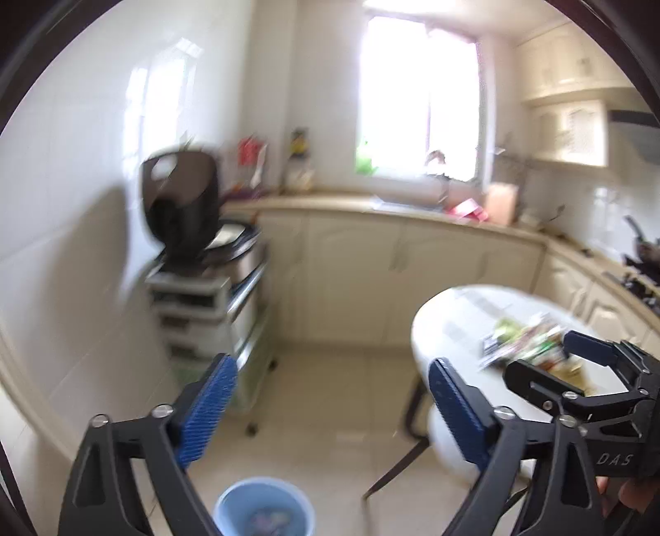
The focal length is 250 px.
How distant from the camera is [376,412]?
3.542 feet

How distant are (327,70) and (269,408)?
6.330 ft

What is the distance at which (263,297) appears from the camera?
113.4 centimetres

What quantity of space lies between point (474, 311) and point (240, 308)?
0.70 m

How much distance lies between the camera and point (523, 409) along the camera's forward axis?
0.822ft

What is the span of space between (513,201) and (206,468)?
1.88 meters

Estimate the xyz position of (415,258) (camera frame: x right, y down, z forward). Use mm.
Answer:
(361, -140, 1136)

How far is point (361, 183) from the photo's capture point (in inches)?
59.34

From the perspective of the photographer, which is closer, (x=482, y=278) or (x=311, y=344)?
(x=482, y=278)

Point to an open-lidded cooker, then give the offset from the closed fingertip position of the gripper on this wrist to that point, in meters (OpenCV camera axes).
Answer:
[186, 206], offset (-0.364, -0.237, 0.408)

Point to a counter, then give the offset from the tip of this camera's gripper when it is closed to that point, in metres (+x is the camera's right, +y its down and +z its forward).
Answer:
[392, 215], offset (0.241, -0.351, 0.925)

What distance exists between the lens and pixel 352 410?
1.09 meters

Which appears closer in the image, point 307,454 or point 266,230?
point 307,454

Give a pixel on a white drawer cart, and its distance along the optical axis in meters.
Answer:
[206,313], 0.690 meters

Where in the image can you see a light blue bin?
(264, 509)

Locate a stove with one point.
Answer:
[642,268]

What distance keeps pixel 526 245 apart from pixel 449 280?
48.6 cm

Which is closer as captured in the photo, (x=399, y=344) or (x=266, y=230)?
(x=266, y=230)

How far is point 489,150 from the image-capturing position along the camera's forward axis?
1356mm

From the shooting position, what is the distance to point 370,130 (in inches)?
57.53

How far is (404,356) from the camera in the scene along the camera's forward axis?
142.4cm

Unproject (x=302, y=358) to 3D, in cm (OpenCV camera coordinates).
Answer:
(-18.1, 37.8, 139.4)
